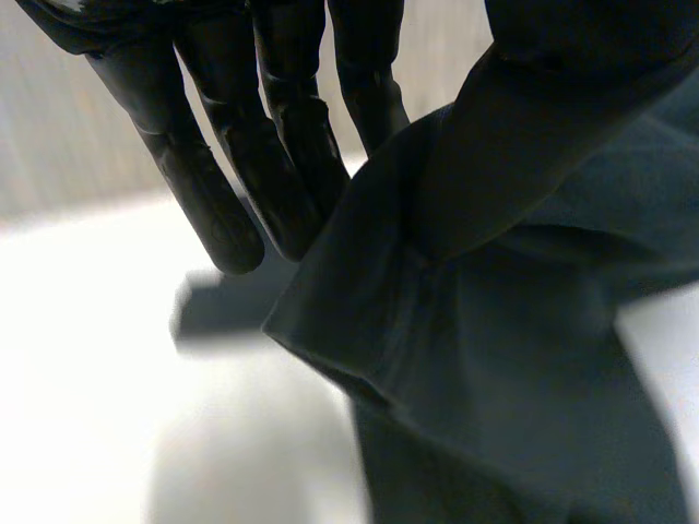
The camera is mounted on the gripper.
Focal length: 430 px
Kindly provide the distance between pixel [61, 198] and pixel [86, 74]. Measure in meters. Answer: 0.182
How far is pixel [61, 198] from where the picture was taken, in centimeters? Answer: 63.1
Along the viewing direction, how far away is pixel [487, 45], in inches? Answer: 29.5
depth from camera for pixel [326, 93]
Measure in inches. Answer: 27.3
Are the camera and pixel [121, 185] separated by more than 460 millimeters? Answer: Yes.
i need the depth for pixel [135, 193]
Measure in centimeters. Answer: 66.2
